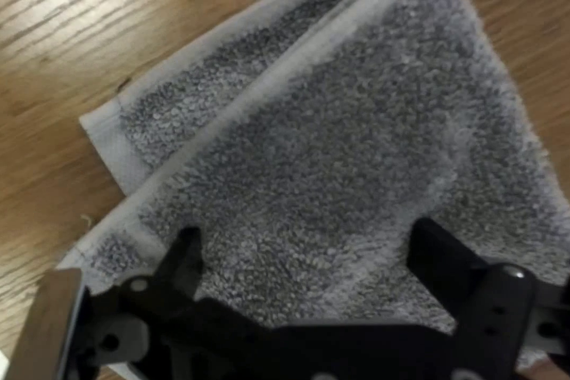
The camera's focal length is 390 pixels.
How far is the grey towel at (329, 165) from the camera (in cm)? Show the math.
True size ~ 17.3 cm
Opposite edges: (106, 165), (551, 165)
Size in pixels = 551 - 106 = 445 px
Distance from the camera = focal length * true size / size in pixels = 390 * 17.3 / 445 = 15.2 cm
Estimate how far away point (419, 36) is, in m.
0.138
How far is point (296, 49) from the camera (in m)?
0.139
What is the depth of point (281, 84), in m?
0.141
